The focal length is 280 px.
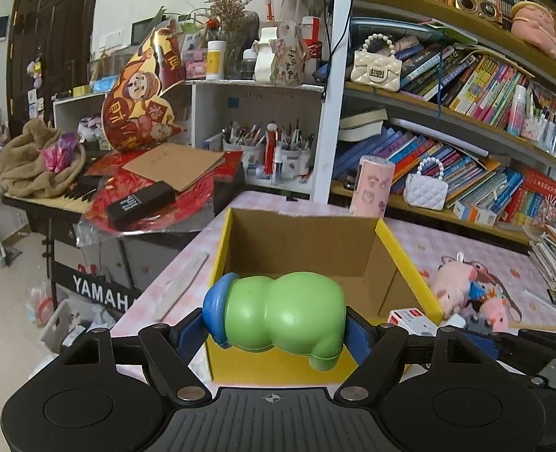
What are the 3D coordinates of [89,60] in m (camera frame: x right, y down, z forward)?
(-0.939, -0.863, 0.981)

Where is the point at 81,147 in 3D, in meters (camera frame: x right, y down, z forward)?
(-0.682, -0.289, 0.768)

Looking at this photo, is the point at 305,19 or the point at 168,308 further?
the point at 305,19

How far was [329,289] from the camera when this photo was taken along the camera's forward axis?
12.3 cm

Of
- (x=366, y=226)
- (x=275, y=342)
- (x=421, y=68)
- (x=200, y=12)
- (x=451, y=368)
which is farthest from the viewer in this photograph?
(x=200, y=12)

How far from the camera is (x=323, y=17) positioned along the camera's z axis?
0.632 m

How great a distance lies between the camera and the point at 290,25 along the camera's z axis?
0.546 meters

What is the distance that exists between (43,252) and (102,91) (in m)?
0.727

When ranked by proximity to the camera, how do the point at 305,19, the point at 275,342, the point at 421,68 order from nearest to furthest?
the point at 275,342
the point at 421,68
the point at 305,19

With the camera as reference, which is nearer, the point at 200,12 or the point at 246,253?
the point at 246,253

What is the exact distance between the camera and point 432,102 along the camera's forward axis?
0.623 metres

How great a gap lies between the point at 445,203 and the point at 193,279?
72.4 centimetres

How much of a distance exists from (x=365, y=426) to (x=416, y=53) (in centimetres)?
80.7

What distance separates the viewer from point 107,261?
1.135 meters

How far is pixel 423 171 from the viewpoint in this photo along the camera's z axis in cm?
70.1

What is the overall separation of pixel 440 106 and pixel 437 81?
96 millimetres

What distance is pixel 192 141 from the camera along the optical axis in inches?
32.46

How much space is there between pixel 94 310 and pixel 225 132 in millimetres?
932

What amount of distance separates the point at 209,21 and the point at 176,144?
0.464 metres

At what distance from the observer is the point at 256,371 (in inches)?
10.40

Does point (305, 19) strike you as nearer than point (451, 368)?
No

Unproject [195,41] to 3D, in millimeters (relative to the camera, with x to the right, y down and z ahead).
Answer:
(-295, -677, 821)

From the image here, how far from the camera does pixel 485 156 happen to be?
63.6 centimetres
